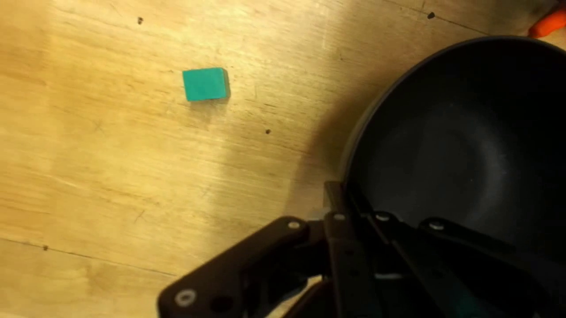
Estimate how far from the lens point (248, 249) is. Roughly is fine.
Estimated at 11 cm.

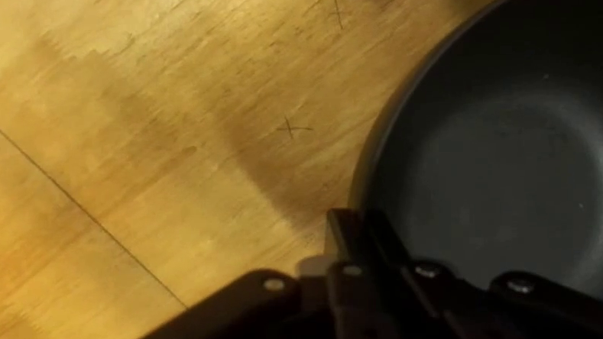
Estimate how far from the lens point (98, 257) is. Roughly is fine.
Estimated at 32 cm.

